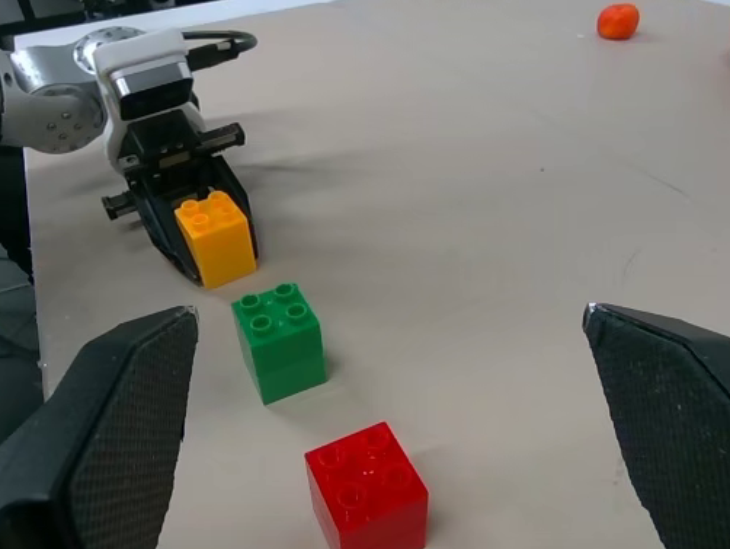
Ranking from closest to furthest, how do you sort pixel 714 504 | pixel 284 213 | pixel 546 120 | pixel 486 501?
1. pixel 714 504
2. pixel 486 501
3. pixel 284 213
4. pixel 546 120

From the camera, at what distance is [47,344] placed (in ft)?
0.91

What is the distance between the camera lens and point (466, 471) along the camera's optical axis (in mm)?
222

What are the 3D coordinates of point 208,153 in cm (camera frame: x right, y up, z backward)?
(-9.5, 7.4, -34.5)

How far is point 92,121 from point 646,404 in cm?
36.4

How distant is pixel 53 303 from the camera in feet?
0.99

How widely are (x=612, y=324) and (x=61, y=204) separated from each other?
0.38 metres

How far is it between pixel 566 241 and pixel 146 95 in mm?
244

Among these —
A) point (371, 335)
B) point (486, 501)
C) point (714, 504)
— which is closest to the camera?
point (714, 504)

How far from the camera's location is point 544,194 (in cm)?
37.7

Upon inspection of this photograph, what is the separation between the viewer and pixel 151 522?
76 millimetres

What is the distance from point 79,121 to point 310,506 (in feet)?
0.91

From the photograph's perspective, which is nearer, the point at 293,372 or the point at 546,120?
the point at 293,372

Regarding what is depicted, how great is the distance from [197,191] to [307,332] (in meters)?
0.15

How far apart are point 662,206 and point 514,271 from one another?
122 millimetres

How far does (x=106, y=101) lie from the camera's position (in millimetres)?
295

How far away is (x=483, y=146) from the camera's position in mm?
431

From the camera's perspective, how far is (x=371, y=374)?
26.2 centimetres

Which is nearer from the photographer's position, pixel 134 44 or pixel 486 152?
pixel 134 44

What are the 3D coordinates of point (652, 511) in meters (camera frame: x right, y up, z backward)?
(0.041, -0.034, -0.085)

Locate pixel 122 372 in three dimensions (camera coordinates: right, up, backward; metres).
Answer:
(-0.030, -0.012, -0.069)

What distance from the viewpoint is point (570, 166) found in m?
0.41
